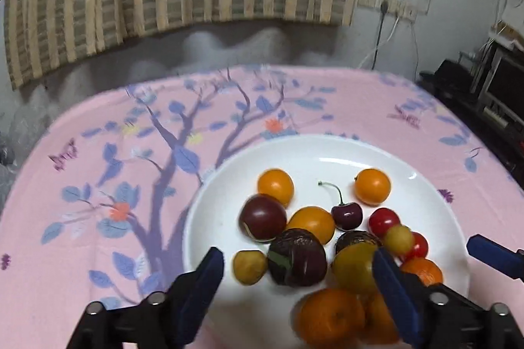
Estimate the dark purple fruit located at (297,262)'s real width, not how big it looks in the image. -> 4 cm.
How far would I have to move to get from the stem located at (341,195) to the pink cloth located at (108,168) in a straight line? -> 29 cm.
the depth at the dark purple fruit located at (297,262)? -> 15 cm.
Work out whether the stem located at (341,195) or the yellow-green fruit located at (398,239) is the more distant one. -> The stem.
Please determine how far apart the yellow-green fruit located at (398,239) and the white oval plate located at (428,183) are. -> 11 cm.
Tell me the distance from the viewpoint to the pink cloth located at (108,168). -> 24 cm.
